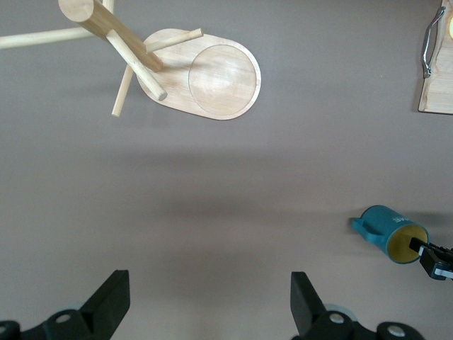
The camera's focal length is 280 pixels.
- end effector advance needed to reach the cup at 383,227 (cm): 33.0
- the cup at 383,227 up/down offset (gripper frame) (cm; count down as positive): 6.6
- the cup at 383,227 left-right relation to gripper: right
